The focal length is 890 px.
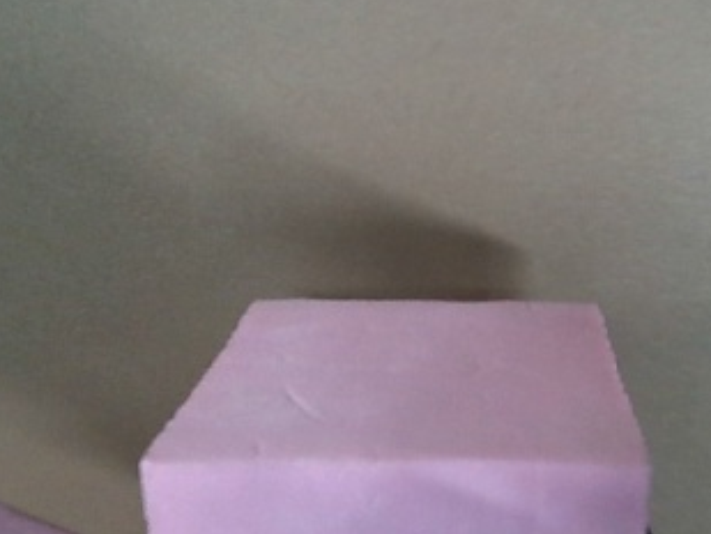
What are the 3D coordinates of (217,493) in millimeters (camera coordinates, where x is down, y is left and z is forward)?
(29, 17, 118)

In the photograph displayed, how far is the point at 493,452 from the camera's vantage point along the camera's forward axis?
0.377 feet

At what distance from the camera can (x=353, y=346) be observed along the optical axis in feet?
0.483

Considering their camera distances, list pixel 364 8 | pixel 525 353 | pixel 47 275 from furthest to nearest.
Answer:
pixel 47 275, pixel 364 8, pixel 525 353

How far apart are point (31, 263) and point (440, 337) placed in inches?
3.64

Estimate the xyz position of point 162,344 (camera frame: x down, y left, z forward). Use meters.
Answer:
(0.016, 0.040, 0.196)

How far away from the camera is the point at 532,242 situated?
18.1cm

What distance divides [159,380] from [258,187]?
0.048 metres

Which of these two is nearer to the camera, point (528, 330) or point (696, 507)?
point (528, 330)

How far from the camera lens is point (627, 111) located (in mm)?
172

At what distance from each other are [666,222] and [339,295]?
2.73 inches

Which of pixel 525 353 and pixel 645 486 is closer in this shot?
pixel 645 486

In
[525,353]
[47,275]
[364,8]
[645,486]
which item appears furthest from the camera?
[47,275]

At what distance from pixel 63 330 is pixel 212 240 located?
1.49 inches

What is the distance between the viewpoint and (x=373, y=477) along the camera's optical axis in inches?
4.53

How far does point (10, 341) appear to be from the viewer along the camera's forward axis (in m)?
0.199

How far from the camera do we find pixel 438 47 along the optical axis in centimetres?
17.2

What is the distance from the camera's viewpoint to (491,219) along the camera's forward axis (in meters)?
0.181

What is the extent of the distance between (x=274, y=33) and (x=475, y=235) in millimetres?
57

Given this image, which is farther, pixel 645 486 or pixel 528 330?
pixel 528 330

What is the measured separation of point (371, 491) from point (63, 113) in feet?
0.354

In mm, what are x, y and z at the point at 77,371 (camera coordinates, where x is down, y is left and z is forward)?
(22, 58, 200)

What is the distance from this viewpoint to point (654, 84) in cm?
17.0
